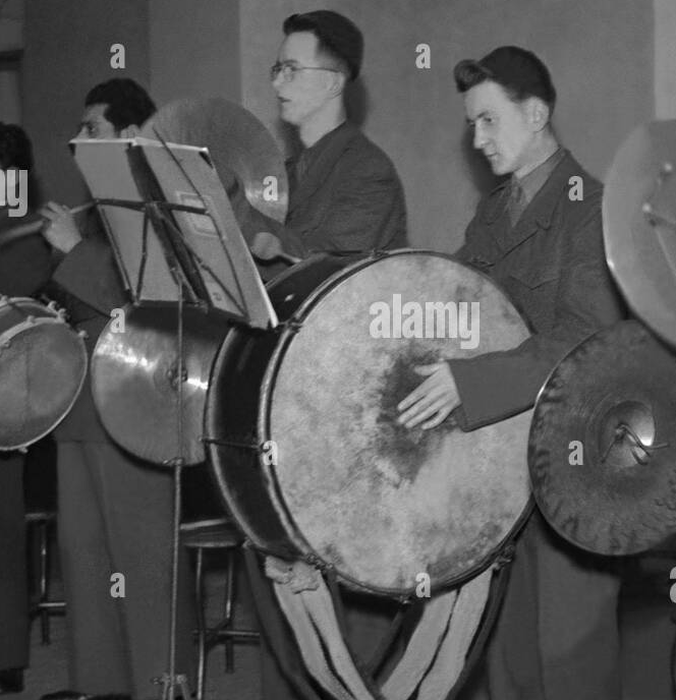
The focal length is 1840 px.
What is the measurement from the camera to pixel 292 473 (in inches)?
129

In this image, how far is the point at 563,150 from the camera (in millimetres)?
3803

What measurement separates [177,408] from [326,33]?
3.79 ft

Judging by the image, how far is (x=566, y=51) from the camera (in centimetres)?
565

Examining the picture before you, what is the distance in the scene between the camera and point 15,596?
17.5 ft

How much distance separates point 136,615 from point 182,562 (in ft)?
0.79

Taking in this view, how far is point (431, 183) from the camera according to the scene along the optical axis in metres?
6.27

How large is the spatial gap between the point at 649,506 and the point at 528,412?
0.38 meters

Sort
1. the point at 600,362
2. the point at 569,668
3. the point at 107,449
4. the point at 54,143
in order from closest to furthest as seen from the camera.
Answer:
the point at 600,362, the point at 569,668, the point at 107,449, the point at 54,143

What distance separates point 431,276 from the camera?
3413 millimetres

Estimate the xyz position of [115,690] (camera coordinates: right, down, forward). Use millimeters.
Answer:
(-619, 948, 5135)

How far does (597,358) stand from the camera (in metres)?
3.16

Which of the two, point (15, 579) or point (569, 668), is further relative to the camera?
point (15, 579)

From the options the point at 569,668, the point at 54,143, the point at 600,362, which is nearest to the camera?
the point at 600,362

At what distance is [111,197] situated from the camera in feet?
11.3

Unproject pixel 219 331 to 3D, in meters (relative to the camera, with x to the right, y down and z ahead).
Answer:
(-0.28, -0.04, 4.30)

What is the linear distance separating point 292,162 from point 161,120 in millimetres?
667

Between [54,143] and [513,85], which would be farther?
[54,143]

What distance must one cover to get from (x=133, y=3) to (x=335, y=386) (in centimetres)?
403

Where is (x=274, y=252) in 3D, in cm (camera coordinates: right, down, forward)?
(-13, -21, 390)

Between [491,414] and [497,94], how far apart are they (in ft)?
2.44

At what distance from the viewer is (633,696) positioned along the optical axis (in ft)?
16.8

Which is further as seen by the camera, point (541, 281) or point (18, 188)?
point (18, 188)
